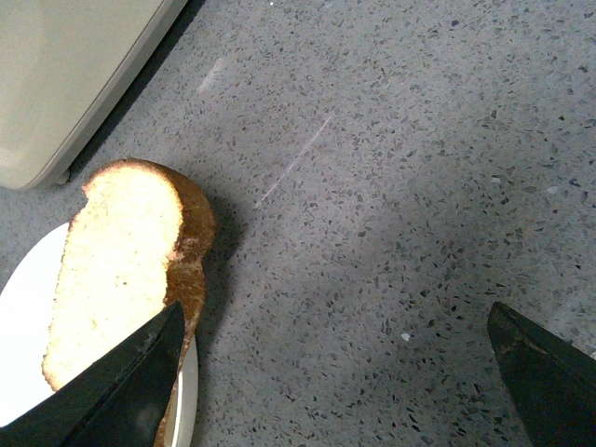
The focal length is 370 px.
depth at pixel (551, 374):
3.1 inches
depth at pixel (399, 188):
5.9 inches
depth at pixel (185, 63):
9.4 inches
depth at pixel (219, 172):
7.9 inches
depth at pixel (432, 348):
5.1 inches
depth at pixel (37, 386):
9.3 inches
